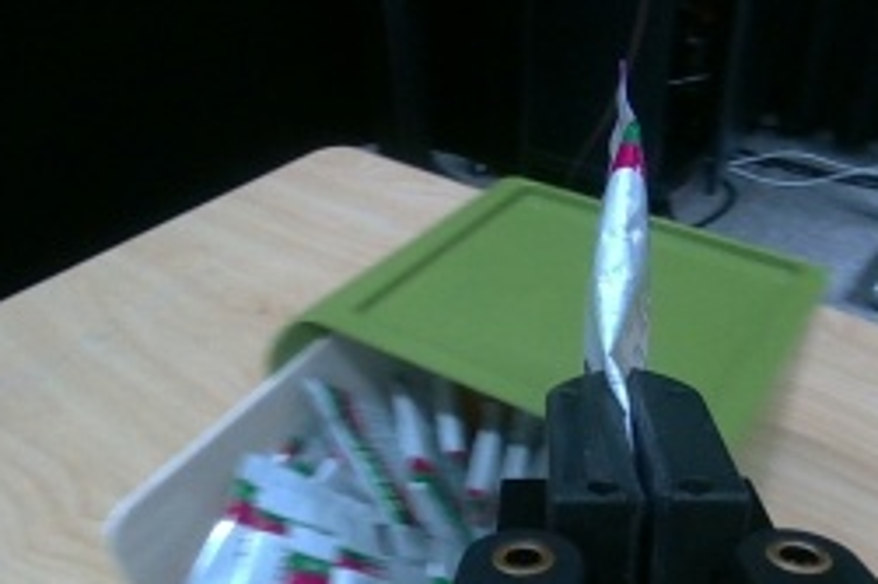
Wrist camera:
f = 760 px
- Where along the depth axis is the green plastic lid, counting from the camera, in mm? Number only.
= 257
